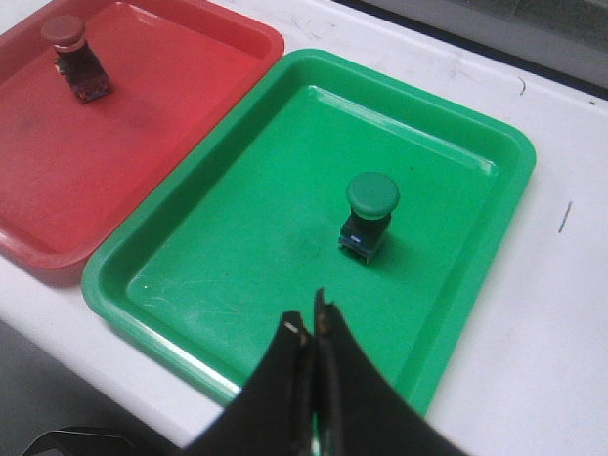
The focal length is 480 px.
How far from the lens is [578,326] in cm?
37.3

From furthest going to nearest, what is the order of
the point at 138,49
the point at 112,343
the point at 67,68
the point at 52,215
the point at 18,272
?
the point at 138,49 → the point at 67,68 → the point at 52,215 → the point at 18,272 → the point at 112,343

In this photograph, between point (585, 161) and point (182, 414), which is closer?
point (182, 414)

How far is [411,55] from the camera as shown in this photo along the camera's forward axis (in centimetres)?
53.5

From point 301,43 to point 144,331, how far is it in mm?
363

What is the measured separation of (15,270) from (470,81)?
46.7 centimetres

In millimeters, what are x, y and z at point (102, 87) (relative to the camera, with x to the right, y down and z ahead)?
(-201, -140, 478)

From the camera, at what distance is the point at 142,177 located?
1.419 feet

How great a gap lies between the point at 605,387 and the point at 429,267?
14.6 cm

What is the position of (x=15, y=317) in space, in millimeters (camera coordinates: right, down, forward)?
(-216, 67, 365)

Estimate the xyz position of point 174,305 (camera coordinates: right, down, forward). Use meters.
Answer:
(-0.099, 0.059, 0.372)

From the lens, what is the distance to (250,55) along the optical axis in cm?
51.9

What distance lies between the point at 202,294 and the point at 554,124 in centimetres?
37.9

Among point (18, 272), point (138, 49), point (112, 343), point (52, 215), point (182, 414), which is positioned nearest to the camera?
point (182, 414)

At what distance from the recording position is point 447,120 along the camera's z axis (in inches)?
17.81

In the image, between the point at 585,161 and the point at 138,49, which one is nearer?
the point at 585,161

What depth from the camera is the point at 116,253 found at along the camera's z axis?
36.6 cm

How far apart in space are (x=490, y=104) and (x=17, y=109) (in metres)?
0.474

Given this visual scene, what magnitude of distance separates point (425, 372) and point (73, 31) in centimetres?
40.1

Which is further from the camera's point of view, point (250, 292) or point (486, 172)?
point (486, 172)

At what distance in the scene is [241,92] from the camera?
455 millimetres

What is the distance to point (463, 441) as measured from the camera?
12.93 inches

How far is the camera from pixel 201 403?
0.337 m
